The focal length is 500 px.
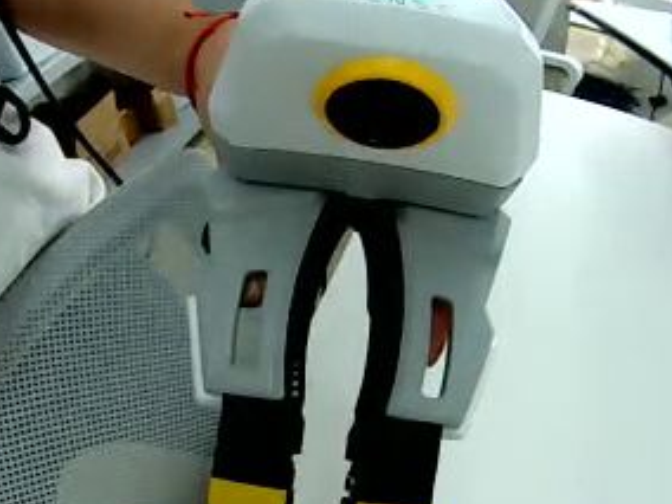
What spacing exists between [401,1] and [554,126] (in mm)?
568

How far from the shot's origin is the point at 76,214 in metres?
0.272

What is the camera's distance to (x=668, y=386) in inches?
12.29

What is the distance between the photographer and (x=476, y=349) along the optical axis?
127 millimetres

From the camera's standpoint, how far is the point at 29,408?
221 millimetres

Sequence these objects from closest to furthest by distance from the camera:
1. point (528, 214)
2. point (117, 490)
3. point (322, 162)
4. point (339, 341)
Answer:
point (322, 162)
point (117, 490)
point (339, 341)
point (528, 214)

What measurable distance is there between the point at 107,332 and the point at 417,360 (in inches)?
8.30

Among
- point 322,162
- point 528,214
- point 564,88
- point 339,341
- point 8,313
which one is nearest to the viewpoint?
point 322,162

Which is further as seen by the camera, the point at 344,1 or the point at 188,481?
the point at 188,481

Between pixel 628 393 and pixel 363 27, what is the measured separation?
334 mm

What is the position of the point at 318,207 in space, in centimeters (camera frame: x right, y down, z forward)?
(-0.5, -1.2, 13.6)

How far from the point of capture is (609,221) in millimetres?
445

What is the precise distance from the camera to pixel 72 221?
26.8 cm

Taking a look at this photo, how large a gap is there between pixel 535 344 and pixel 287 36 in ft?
1.045

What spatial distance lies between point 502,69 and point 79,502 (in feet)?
0.927

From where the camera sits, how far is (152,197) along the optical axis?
0.972 feet

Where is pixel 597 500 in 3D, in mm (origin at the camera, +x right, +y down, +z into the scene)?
(170, 143, 257)

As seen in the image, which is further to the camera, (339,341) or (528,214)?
(528,214)

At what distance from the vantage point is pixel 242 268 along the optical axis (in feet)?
0.428

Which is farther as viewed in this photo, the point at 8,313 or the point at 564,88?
the point at 564,88

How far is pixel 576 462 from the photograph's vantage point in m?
0.277

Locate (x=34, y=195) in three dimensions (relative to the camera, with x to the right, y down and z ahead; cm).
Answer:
(-15.2, -3.8, 22.6)
